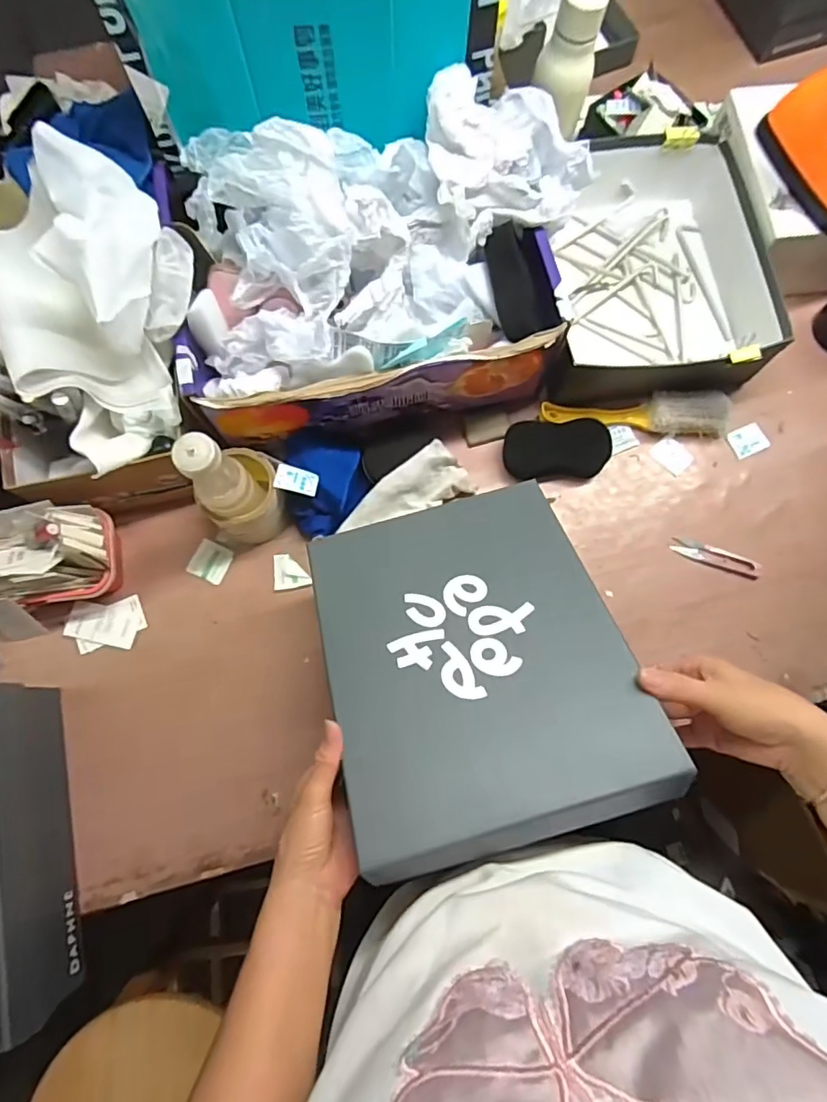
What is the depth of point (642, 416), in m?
0.672
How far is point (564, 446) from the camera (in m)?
0.658
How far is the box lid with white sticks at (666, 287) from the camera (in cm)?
70.8
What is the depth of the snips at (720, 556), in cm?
66.0
